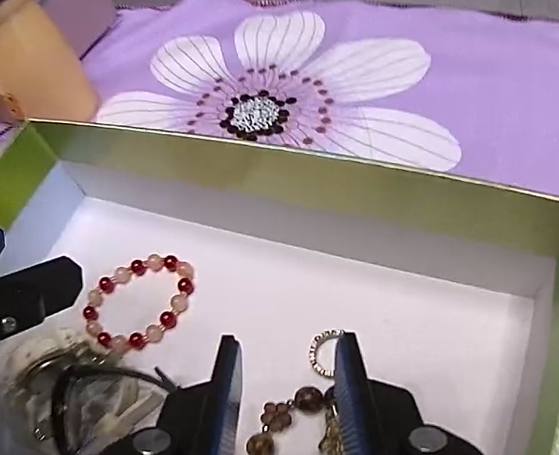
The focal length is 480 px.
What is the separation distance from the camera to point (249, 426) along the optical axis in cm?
19.5

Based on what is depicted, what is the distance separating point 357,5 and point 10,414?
37.5cm

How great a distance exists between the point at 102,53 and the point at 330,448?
382 mm

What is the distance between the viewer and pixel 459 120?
0.273 metres

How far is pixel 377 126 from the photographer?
0.284 m

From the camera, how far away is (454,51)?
312 mm

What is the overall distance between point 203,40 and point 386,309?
276 mm

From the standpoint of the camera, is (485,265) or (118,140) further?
(118,140)

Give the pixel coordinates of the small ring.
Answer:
(324, 345)

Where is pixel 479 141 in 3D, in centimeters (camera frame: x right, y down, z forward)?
(11.7, -5.0, 26.1)

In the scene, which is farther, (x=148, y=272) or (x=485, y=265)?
(x=148, y=272)

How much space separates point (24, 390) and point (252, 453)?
108 mm

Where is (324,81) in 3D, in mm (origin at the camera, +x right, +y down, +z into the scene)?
(31, -100, 317)

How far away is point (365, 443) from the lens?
81mm

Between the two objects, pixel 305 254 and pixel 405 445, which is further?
pixel 305 254

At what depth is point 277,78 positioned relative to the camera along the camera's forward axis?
1.087 feet

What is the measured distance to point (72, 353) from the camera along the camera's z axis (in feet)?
0.654

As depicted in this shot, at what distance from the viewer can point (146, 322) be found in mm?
236
